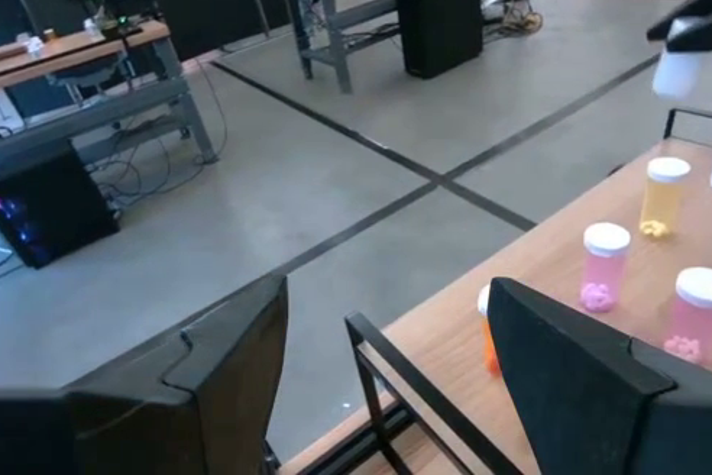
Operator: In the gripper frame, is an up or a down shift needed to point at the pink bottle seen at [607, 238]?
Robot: down
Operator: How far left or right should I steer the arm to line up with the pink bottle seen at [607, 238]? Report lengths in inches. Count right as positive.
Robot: 5.9
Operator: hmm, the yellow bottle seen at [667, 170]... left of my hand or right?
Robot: right
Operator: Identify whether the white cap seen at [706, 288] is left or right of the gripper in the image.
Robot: right
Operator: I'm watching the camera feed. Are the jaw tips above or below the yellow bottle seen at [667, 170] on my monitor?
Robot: Below
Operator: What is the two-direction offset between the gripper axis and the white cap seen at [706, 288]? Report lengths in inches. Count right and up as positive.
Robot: (7.1, -2.6)
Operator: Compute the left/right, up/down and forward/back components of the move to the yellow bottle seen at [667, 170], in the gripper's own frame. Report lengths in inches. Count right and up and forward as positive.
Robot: (8.7, -1.1, 9.5)
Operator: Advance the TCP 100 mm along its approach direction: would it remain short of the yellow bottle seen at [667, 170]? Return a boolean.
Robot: True
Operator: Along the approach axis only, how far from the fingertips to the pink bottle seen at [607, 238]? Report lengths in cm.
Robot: 18.0
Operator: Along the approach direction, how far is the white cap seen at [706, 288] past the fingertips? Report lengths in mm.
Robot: 128
